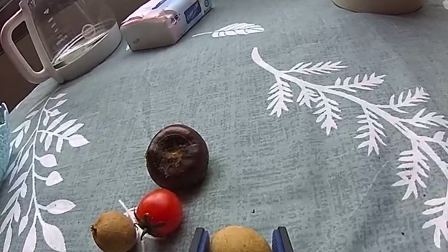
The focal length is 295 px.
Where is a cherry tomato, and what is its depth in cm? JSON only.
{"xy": [160, 212], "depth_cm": 15.7}
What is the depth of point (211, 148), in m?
0.206
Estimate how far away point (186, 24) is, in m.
0.382
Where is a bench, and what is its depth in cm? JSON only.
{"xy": [339, 181], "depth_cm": 15.8}
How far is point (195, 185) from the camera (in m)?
0.186
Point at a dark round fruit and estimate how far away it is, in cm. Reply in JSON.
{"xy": [178, 157], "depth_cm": 18.0}
